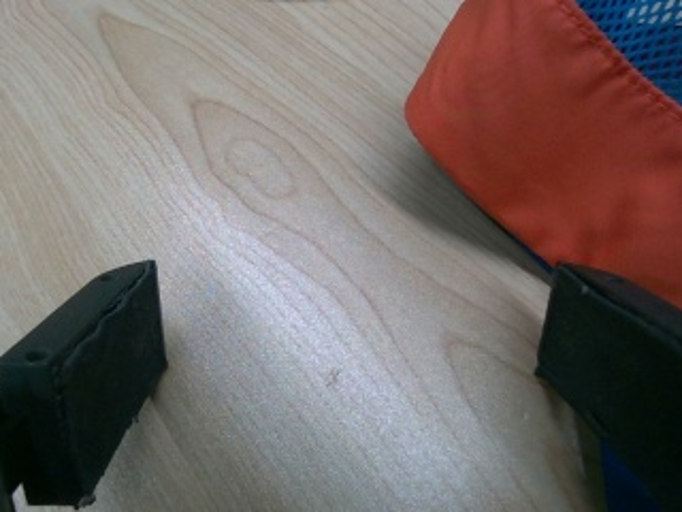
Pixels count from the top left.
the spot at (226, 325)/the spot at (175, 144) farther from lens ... The spot at (175, 144).
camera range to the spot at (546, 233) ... 10.5cm.
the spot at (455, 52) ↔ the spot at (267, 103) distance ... 6.0cm.
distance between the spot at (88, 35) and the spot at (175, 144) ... 6.0cm.
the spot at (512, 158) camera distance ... 9.9cm.
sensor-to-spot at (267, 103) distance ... 13.7cm.
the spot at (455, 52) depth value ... 9.9cm.
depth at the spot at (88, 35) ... 14.9cm.
